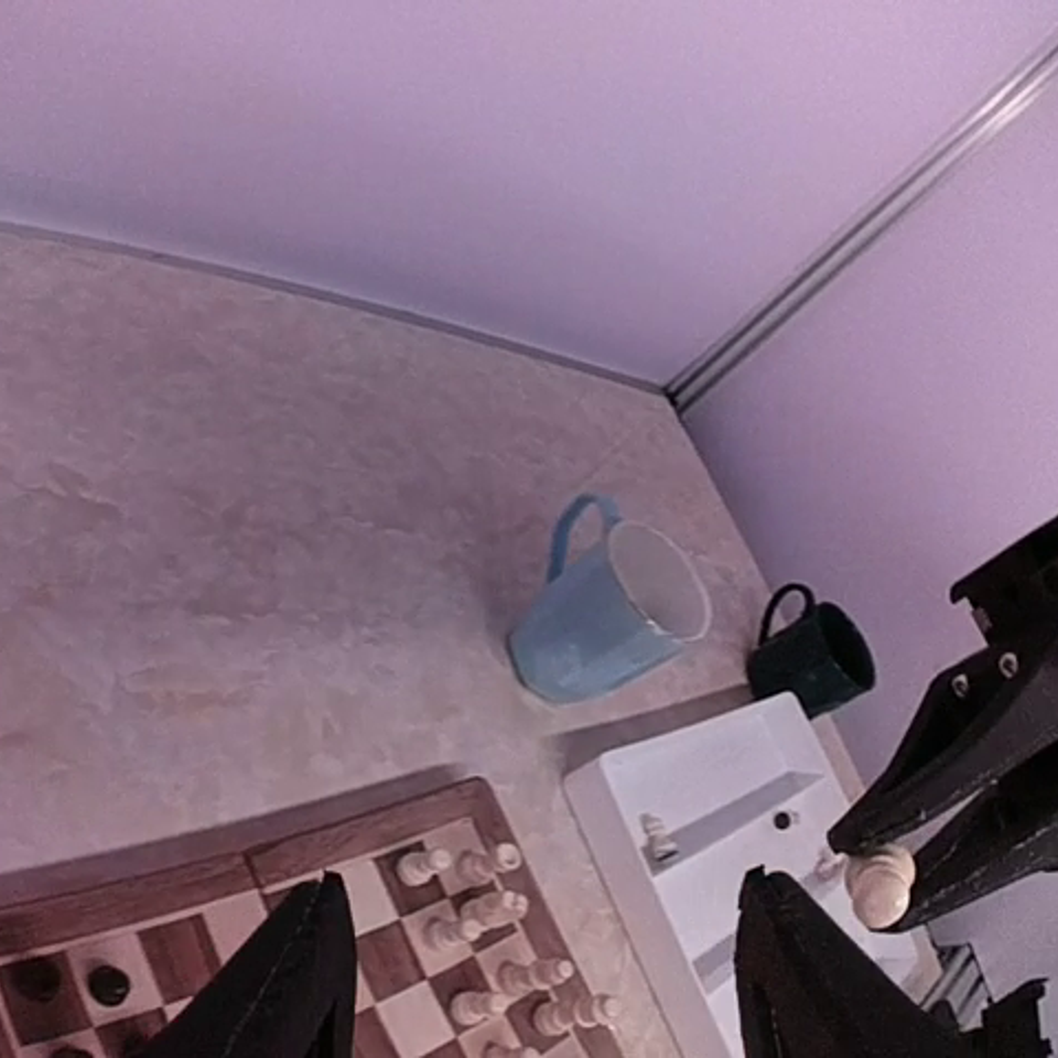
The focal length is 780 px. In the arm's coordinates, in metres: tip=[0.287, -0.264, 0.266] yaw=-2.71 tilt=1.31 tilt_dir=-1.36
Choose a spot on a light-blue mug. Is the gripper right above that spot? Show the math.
Light-blue mug: at (616, 611)
Going straight down, the gripper lands at: (145, 1022)
Offset right in the picture ≈ 0.178 m
Offset up in the picture ≈ 0.235 m
Picture right, in the arm's axes = (cos(yaw), sin(yaw)) = (cos(-2.71), sin(-2.71)) = (-0.908, -0.418)
Picture up, in the arm's axes = (-sin(yaw), cos(yaw)) = (0.418, -0.908)
Move = offset right × picture right + offset up × picture up = 0.178 × (-0.908, -0.418) + 0.235 × (0.418, -0.908) = (-0.063, -0.288) m
New position = tip + move = (0.287, -0.264) + (-0.063, -0.288) = (0.224, -0.552) m
Distance to move = √((-0.063)² + (-0.288)²) = 0.295 m
Lined up (within 0.02 m)? 0.295 ≥ 0.02, so no
